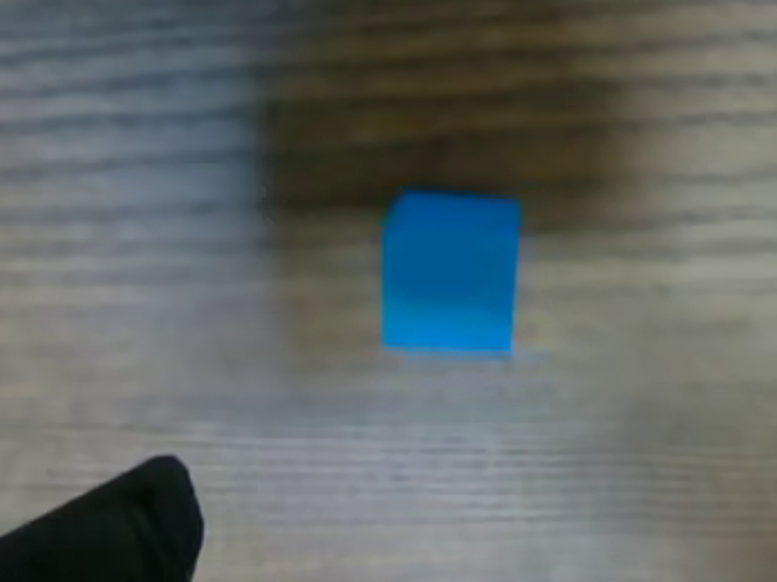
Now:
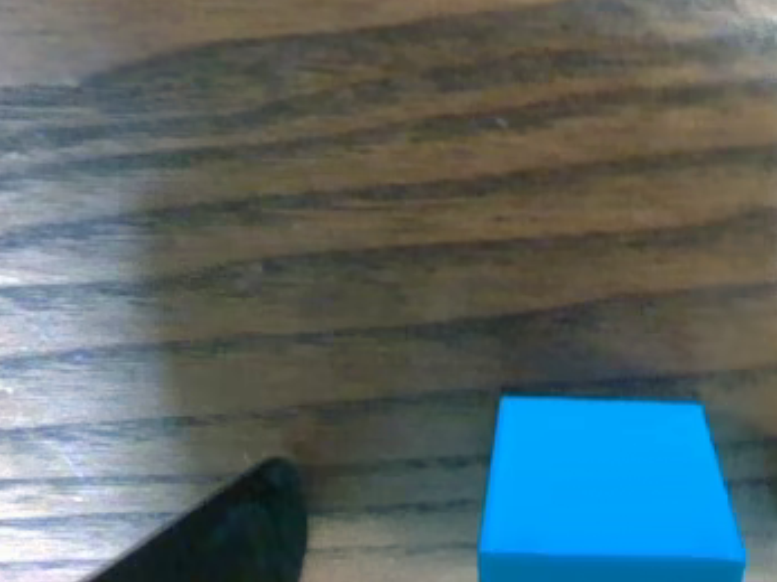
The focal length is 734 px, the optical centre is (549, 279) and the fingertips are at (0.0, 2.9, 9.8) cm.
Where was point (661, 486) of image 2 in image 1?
[482, 221]
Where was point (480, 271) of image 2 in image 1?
[389, 114]
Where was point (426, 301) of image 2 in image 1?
[359, 131]
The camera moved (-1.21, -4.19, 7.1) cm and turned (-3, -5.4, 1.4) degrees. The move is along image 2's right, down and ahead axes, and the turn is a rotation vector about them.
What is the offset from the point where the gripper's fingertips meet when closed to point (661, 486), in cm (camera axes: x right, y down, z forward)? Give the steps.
In image 1: (482, 221)
Lens distortion: small
Corrected for the turn = (482, 221) rotated by (3, 5.4, -1.4) degrees = (549, 183)
Parallax in y = 183 - 486 = -303 px
Pixels from centre = 183 - 279 = -96 px
Depth = (focal length × move down - pixels from centre × move ahead) / parallax = (734 × (-4.19) - (-96) × 7.1) / (-303) = (-3075.46 - (-681.6)) / (-303) = -2393.86 / (-303) = 7.9 cm
Right of the camera = (x - centre x) × depth / focal length = (661 - 549) × 7.9 / 734 = 1.2 cm
Down from the camera = (y - centre y) × depth / focal length = (486 - 279) × 7.9 / 734 = 2.2 cm
Offset = (right, down, depth) - fingertips = (1.2, 2.2, 7.9) - (0.0, 2.9, 9.8) = (1.2, -0.7, -1.9) cm
Between the fingers? maybe
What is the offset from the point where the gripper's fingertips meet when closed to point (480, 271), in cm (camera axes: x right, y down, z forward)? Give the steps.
In image 1: (389, 114)
Lens distortion: small
Corrected for the turn = (389, 114) rotated by (3, 5.4, -1.4) degrees = (454, 79)
Parallax in y = 79 - 271 = -192 px
Pixels from centre = 79 - 279 = -200 px
Depth = (focal length × move down - pixels from centre × move ahead) / parallax = (734 × (-4.19) - (-200) × 7.1) / (-192) = (-3075.46 - (-1420)) / (-192) = -1655.46 / (-192) = 8.6 cm
Right of the camera = (x - centre x) × depth / focal length = (480 - 549) × 8.6 / 734 = -0.8 cm
Down from the camera = (y - centre y) × depth / focal length = (271 - 279) × 8.6 / 734 = -0.1 cm
Offset = (right, down, depth) - fingertips = (-0.8, -0.1, 8.6) - (0.0, 2.9, 9.8) = (-0.8, -3.0, -1.2) cm
Between the fingers? no
